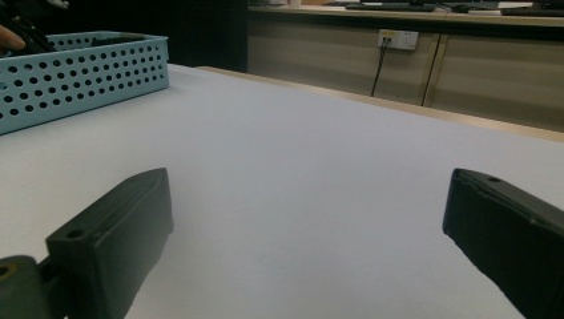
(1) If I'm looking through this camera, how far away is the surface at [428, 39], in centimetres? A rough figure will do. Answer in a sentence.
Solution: From where the picture was taken, the surface at [428, 39] is about 128 cm away.
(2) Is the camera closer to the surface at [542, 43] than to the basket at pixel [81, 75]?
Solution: No.
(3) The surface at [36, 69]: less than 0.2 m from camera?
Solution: No.
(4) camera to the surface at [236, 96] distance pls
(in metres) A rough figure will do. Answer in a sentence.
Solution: The surface at [236, 96] appears at a camera distance of 0.48 m.
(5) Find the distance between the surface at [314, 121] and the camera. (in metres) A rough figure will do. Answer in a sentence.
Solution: The surface at [314, 121] lies at roughly 0.39 m from the camera.
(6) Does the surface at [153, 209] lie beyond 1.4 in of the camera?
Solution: Yes.
